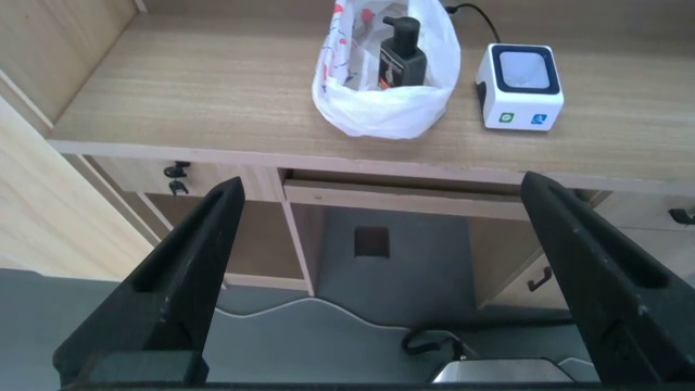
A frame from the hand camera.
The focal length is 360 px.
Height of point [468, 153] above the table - 0 inches
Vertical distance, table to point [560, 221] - 11 inches
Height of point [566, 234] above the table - 11 inches
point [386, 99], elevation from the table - 3 inches
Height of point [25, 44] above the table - 3 inches
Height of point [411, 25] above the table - 5 inches
